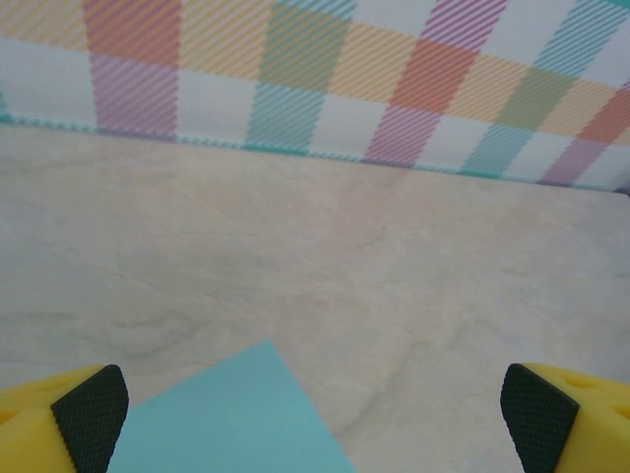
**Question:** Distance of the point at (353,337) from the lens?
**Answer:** 0.349 m

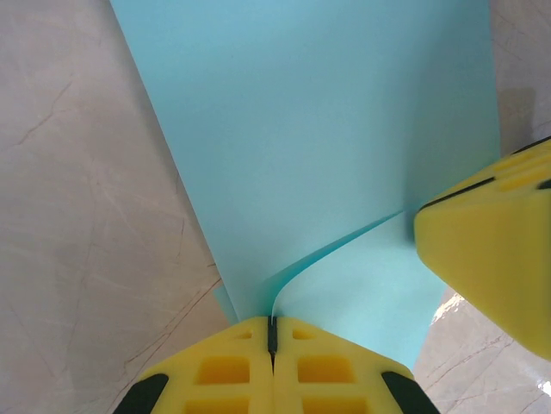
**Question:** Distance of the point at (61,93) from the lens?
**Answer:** 0.070 m

